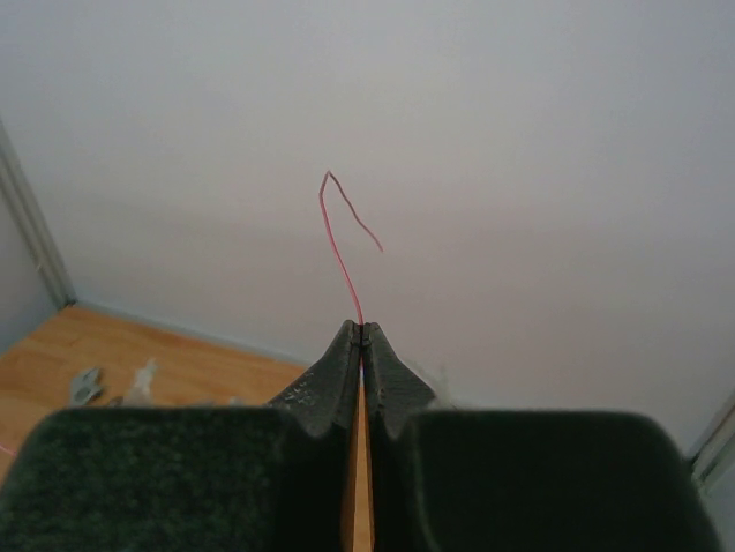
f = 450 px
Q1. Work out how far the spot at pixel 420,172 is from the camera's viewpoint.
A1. Approximately 22.5 inches.

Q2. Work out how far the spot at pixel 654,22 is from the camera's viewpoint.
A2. Approximately 16.5 inches.

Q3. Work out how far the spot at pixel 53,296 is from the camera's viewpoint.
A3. Approximately 36.2 inches.

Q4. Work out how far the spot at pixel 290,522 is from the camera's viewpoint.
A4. Approximately 1.5 inches.

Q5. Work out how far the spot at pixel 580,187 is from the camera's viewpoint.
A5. Approximately 20.6 inches.

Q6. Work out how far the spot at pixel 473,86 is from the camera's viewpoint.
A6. Approximately 19.6 inches.

